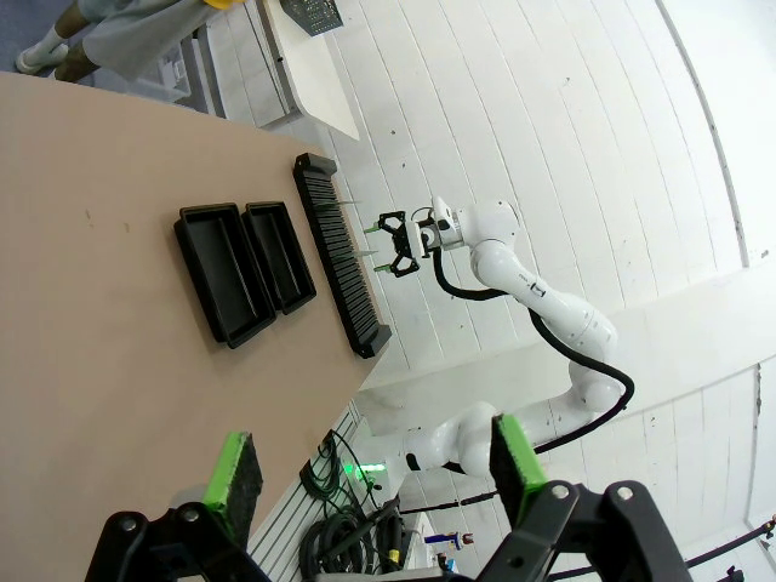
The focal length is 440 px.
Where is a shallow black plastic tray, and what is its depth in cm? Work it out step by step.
Position in the image: (227, 279)
Opposite edges: (201, 206), (249, 338)
Apparent size = sqrt((249 - 201)^2 + (338 - 206)^2) = 140 px
Actual size: about 19.2 cm
Distance = focal length * actual size / apparent size = 440 * 19.2 / 140 = 60.3 cm
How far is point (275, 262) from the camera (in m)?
0.758
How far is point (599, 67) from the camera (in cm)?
180.7
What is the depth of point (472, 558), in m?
2.354
